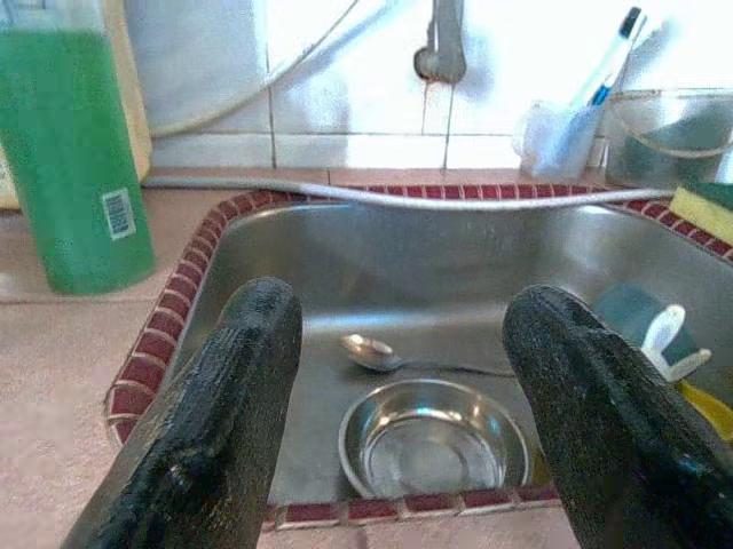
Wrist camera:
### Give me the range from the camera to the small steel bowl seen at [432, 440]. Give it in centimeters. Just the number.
40

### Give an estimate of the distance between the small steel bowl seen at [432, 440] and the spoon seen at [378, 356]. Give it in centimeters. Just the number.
10

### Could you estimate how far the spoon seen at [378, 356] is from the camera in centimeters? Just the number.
47

